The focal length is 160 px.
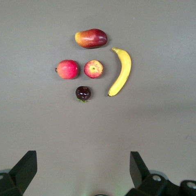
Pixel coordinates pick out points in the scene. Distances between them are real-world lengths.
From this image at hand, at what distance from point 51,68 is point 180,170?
2.321 ft

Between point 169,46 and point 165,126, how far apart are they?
32.0 centimetres

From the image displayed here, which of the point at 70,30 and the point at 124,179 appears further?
the point at 124,179

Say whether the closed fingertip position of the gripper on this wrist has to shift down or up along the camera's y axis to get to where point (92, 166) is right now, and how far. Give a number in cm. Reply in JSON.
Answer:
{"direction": "down", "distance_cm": 24.8}

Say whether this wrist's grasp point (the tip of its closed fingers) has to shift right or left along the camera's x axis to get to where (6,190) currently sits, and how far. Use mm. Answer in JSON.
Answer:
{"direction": "left", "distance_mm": 35}

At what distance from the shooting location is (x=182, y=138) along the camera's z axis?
671 millimetres

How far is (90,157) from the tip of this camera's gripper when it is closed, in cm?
57.8

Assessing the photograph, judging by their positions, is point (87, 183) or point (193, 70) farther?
point (87, 183)

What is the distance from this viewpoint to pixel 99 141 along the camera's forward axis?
2.270 feet

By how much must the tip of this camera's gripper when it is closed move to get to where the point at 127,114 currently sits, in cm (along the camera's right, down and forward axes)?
(13.7, 0.4, 50.4)

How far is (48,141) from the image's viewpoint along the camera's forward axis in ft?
2.31

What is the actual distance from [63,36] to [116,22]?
215mm

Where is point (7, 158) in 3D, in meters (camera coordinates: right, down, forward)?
(-0.427, 0.285, 0.727)

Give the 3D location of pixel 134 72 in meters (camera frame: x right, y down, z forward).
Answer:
(0.144, -0.102, 0.640)

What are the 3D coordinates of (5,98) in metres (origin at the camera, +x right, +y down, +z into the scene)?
(-0.407, 0.001, 0.682)

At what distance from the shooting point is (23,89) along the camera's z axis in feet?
2.20

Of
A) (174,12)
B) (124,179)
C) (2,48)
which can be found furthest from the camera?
(124,179)

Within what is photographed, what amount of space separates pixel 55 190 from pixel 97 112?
43.4 centimetres

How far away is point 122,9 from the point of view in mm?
606

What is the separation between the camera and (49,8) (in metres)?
0.62

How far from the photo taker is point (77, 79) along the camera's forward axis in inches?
25.82

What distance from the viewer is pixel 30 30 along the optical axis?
0.63 m

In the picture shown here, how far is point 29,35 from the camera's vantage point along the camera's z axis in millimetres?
636

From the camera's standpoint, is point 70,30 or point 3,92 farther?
point 3,92

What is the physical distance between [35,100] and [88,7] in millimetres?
436

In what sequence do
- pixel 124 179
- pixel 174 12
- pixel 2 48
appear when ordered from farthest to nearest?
pixel 124 179
pixel 2 48
pixel 174 12

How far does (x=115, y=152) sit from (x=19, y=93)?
1.612ft
